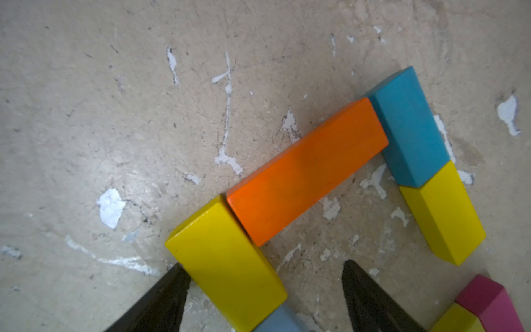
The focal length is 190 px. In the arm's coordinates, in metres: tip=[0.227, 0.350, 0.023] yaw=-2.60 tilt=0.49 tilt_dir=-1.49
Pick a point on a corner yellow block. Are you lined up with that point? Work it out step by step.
Corner yellow block: pixel (226, 259)
Spot straight below the gripper: (265, 271)
Gap right in the picture ≈ -0.019 m
Gap up in the picture ≈ 0.009 m
Picture right, in the arm's axes = (cos(yaw), sin(yaw)) = (cos(-2.60), sin(-2.60)) = (-0.857, -0.516)
Picture up, in the arm's axes = (-sin(yaw), cos(yaw)) = (0.516, -0.857)
Move = gap right × picture right + gap up × picture up = -0.019 × (-0.857, -0.516) + 0.009 × (0.516, -0.857) = (0.021, 0.002) m
New position = tip + move = (0.227, 0.350) + (0.021, 0.002) = (0.248, 0.352) m
Length of the move = √(0.021² + 0.002²) = 0.021 m
Lined up (within 0.02 m)? 0.021 ≥ 0.02, so no
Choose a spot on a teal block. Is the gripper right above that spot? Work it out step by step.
Teal block: pixel (408, 129)
Spot straight below the gripper: (265, 271)
Gap right in the picture ≈ 0.083 m
Gap up in the picture ≈ 0.069 m
Picture right, in the arm's axes = (cos(yaw), sin(yaw)) = (cos(-2.60), sin(-2.60)) = (-0.857, -0.516)
Picture up, in the arm's axes = (-sin(yaw), cos(yaw)) = (0.516, -0.857)
Move = gap right × picture right + gap up × picture up = 0.083 × (-0.857, -0.516) + 0.069 × (0.516, -0.857) = (-0.036, -0.102) m
New position = tip + move = (0.227, 0.350) + (-0.036, -0.102) = (0.191, 0.248) m
Length of the move = √((-0.036)² + (-0.102)²) = 0.108 m
Lined up (within 0.02 m)? 0.108 ≥ 0.02, so no
